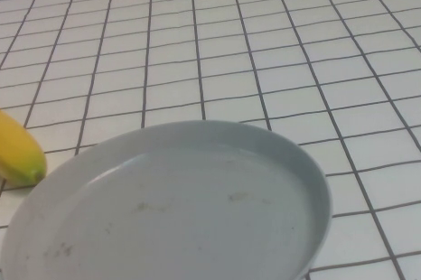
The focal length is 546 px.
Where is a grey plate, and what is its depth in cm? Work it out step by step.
Location: (160, 234)
Edge pixels: (1, 272), (329, 204)
Apparent size = √((329 − 1)² + (272 − 204)²) = 335 px
Real size ≈ 18.9 cm
Depth = focal length × real size / apparent size = 546 × 18.9 / 335 = 30.8 cm
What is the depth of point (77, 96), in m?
0.49
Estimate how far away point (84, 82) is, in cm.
50.9
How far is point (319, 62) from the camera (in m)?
0.49
